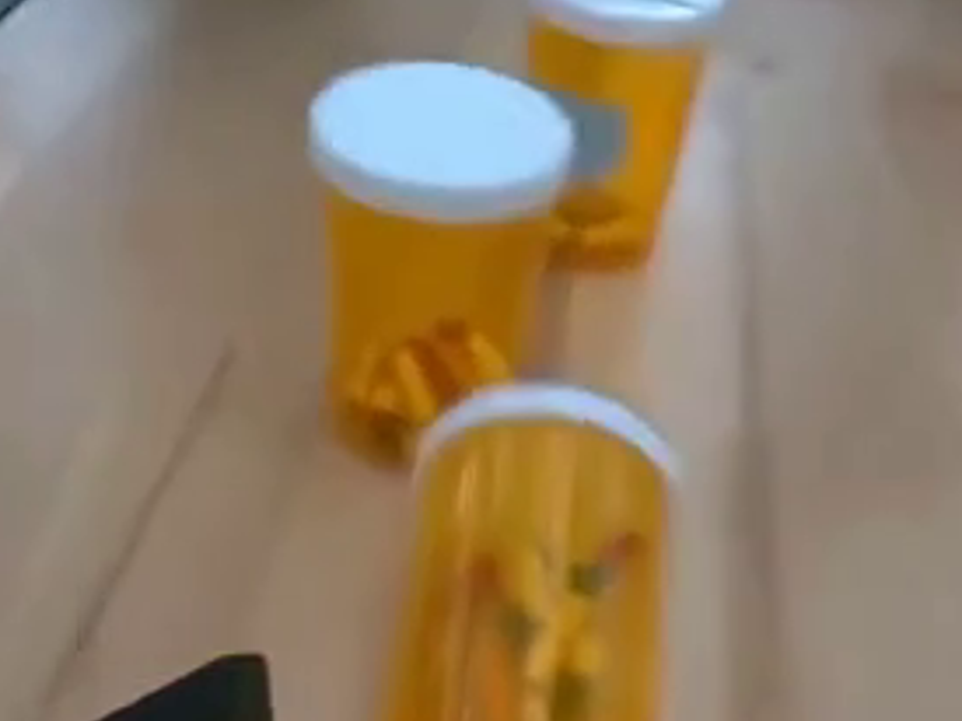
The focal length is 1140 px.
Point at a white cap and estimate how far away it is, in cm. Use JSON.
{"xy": [439, 134], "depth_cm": 19.1}
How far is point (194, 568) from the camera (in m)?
0.203
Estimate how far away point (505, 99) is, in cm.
20.1
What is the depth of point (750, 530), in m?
0.227
